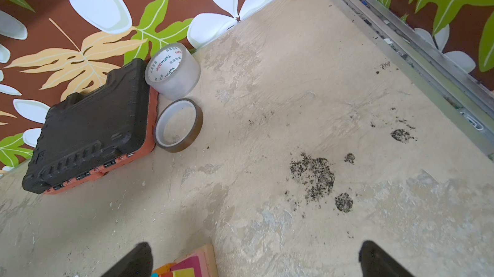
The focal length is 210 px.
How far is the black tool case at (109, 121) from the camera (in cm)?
39.9
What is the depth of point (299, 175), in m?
0.26
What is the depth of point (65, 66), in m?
0.43
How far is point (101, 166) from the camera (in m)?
0.36
